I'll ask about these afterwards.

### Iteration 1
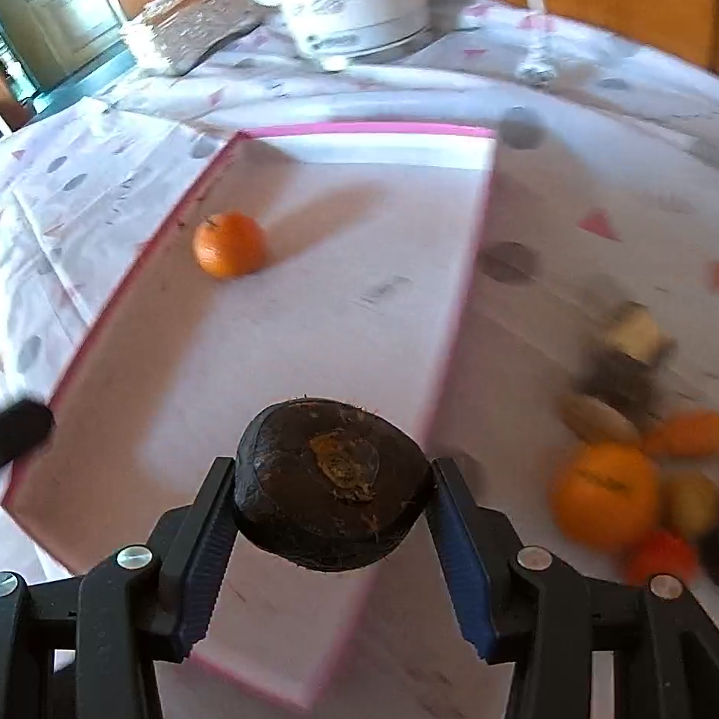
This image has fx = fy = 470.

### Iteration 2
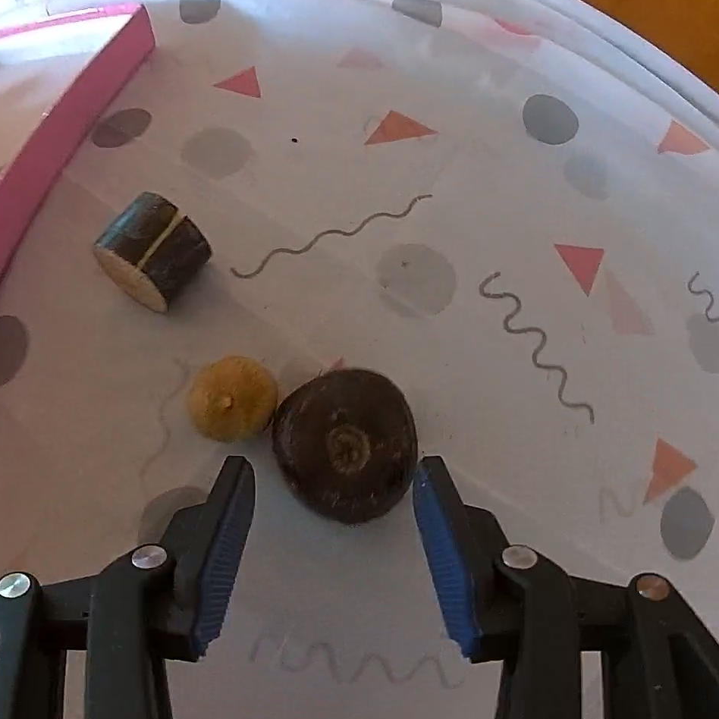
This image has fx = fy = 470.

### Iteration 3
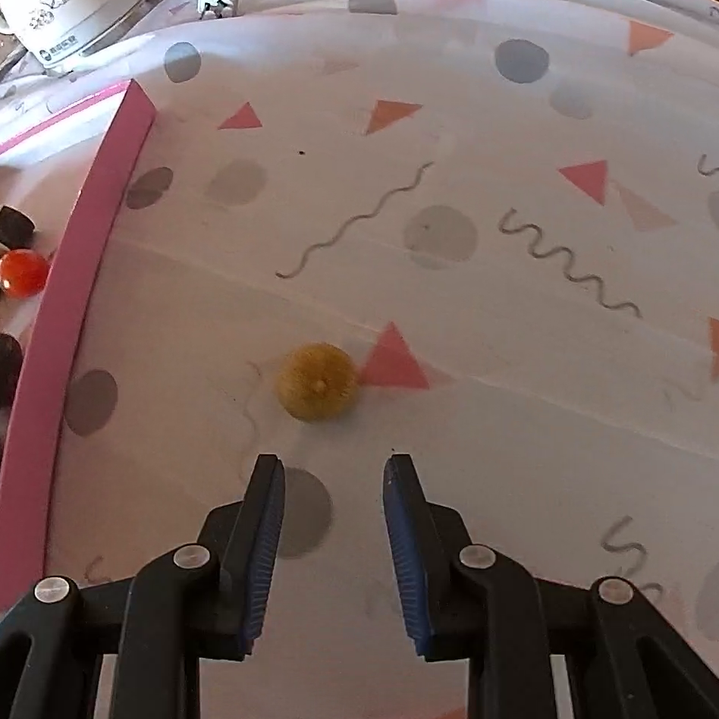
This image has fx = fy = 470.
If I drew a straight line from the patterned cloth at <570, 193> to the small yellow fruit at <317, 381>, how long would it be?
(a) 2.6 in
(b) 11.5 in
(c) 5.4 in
c
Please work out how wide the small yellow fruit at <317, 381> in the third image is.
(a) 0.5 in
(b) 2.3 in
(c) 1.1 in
c
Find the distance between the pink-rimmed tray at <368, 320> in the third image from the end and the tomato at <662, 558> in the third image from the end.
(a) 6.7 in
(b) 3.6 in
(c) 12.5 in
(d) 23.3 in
a
